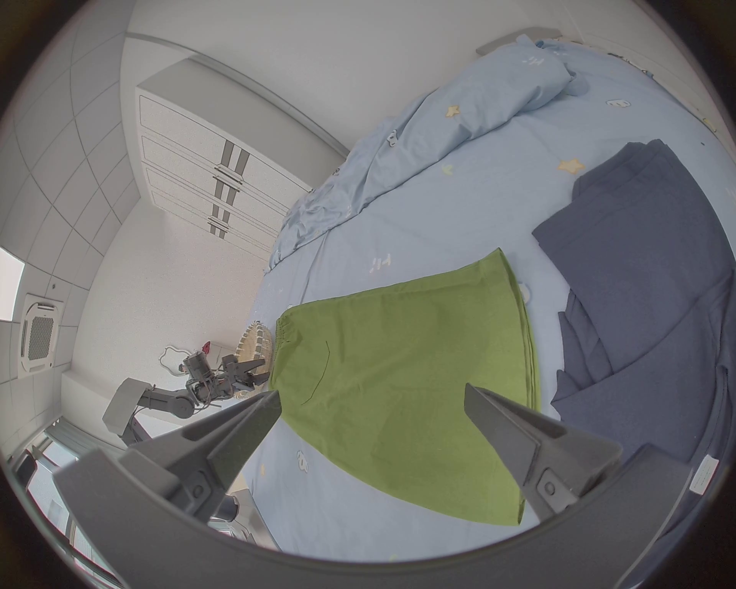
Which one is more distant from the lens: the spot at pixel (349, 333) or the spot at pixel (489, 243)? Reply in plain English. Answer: That would be the spot at pixel (349, 333).
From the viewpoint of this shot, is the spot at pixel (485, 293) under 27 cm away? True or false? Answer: True
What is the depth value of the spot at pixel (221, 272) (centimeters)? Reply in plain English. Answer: About 237.6 cm from the camera.
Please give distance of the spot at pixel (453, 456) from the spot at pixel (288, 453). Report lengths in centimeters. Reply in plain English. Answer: Straight line: 36.4 cm.
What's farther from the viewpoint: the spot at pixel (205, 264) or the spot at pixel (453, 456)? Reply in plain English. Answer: I'd go with the spot at pixel (205, 264).
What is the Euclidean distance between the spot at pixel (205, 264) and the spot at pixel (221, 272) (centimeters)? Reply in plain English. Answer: About 25.4 cm apart.
